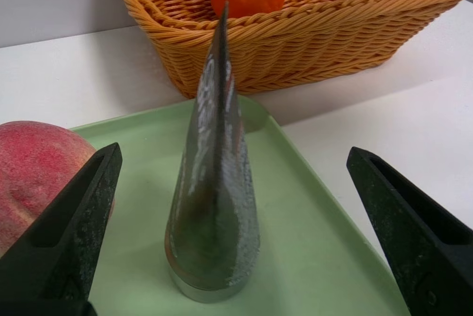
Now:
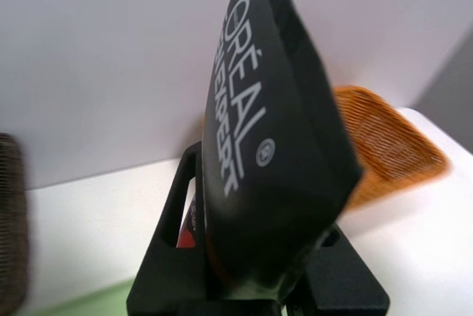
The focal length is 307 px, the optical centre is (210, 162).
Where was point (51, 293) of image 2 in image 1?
out of view
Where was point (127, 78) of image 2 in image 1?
out of view
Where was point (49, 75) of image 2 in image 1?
out of view
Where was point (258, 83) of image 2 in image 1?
out of view
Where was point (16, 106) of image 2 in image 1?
out of view
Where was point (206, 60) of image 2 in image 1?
out of view
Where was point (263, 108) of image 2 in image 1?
out of view
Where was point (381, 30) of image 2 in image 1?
out of view
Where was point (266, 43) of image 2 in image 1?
moved
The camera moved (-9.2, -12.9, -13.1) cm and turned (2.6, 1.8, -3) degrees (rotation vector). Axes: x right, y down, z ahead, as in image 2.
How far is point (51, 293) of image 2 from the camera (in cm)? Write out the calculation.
Match in image 1: out of view, so can't triangulate
Estimated depth ≈ 32.8 cm
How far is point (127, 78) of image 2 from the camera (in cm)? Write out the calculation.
Match in image 1: out of view, so can't triangulate
Estimated depth ≈ 33.9 cm
